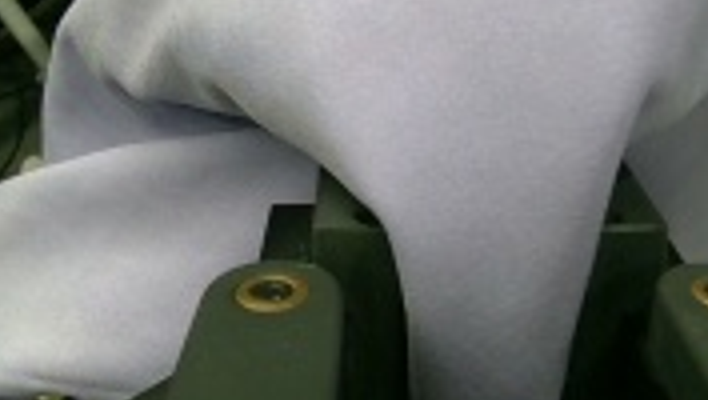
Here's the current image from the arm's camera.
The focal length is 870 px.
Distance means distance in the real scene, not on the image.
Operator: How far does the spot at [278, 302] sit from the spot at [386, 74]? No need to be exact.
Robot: Around 1 inch.
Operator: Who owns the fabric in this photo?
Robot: I can't tell from the photo.
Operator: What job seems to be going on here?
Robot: A gripper seems to be handling a piece of fabric.
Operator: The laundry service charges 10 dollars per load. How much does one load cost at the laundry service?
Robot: 10 dollars
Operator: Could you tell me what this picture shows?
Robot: A pale greyish-lilac piece of fabric is draped and folded around dark green gripper parts with brass-coloured rings, seen up close.
